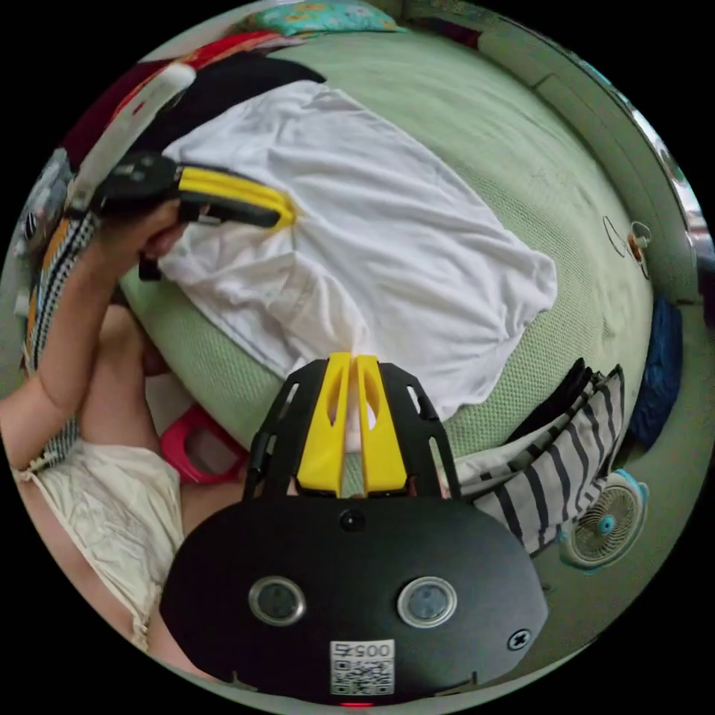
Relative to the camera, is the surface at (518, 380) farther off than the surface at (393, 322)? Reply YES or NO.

YES

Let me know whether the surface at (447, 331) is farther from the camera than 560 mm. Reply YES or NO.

NO

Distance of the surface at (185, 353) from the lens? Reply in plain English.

Approximately 267 mm.

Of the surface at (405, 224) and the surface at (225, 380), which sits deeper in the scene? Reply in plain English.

I'd go with the surface at (225, 380).

